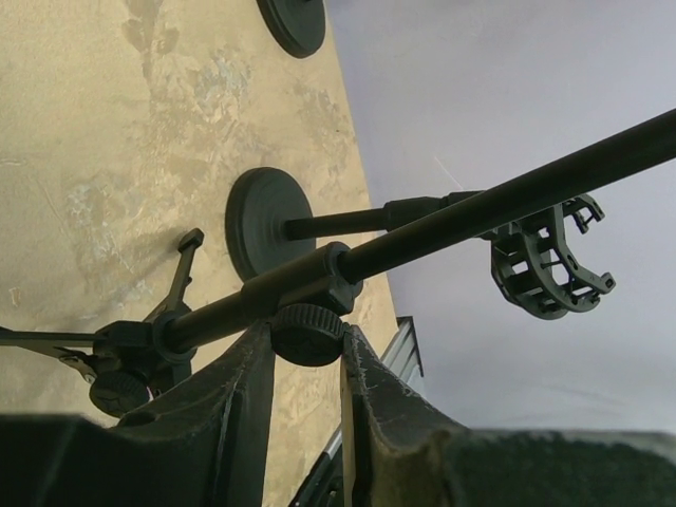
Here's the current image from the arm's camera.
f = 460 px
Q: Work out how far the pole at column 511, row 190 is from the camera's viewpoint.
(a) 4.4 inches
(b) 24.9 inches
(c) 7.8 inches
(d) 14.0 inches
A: a
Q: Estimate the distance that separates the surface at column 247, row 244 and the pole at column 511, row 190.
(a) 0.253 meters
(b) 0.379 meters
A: a
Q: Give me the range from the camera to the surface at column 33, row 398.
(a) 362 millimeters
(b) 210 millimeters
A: b
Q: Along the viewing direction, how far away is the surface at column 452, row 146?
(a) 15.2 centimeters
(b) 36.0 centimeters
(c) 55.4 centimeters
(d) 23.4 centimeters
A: c
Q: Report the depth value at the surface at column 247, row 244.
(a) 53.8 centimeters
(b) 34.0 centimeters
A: b
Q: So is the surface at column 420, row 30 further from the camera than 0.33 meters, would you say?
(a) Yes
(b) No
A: a
